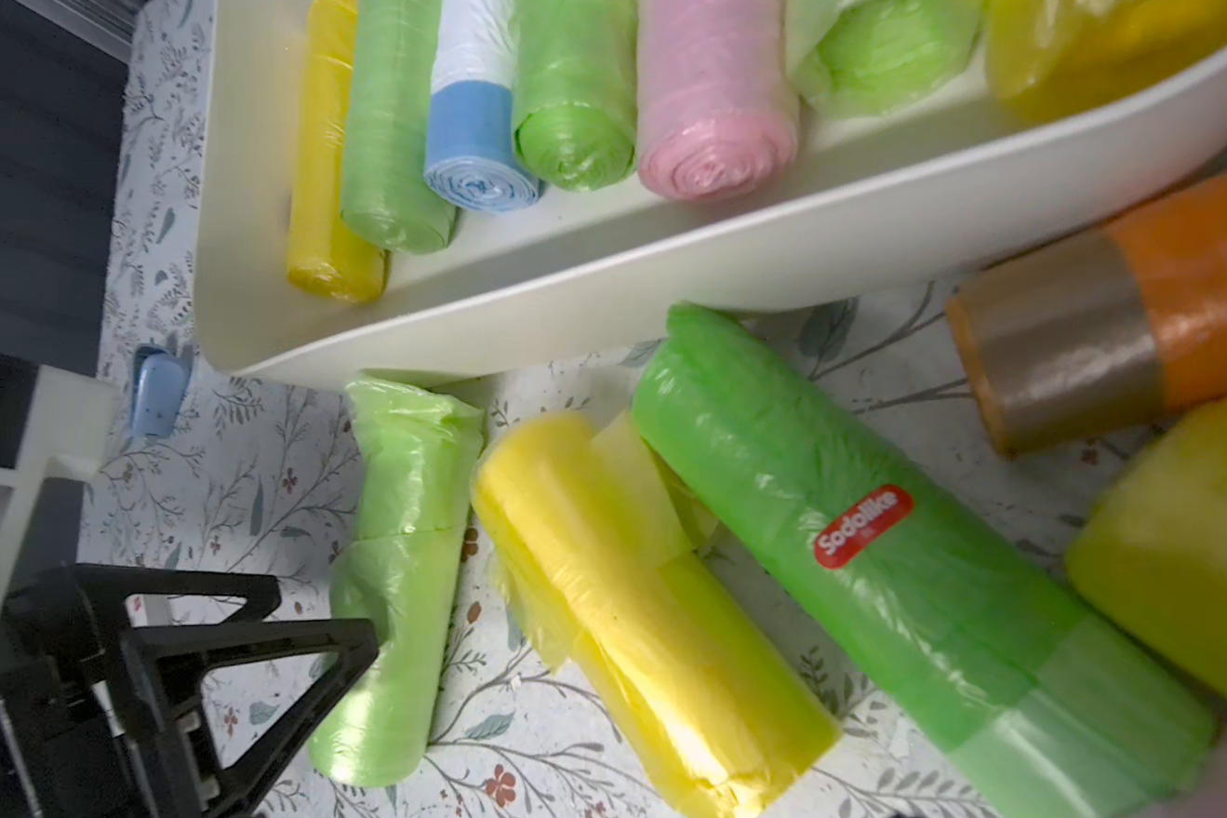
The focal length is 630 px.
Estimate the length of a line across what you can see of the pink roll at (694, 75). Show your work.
Physical span: about 4.5 cm
Edges: (638, 75), (784, 75)
Apparent span = 784 - 638 = 146 px
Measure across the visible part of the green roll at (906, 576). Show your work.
Physical span: about 4.2 cm
Edges: (846, 649), (964, 507)
Apparent span = sqrt((964 - 846)^2 + (649 - 507)^2) = 185 px
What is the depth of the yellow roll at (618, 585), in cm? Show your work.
Physical span: about 12.2 cm
Edges: (515, 430), (766, 806)
Apparent span = sqrt((766 - 515)^2 + (806 - 430)^2) = 452 px
Depth = focal length * physical span / apparent span = 630 * 12.2 / 452 = 17.0 cm
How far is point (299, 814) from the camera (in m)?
0.33
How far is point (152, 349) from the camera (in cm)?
43.9
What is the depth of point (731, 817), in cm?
15.9
